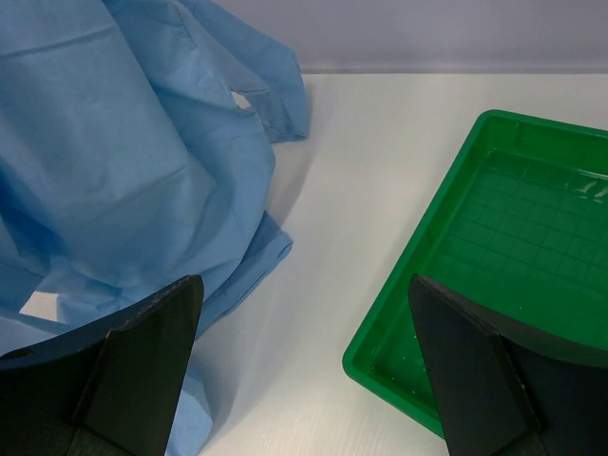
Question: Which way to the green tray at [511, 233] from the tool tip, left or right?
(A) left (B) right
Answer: (B)

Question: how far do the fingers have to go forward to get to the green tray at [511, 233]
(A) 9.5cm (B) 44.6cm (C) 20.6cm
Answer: (C)

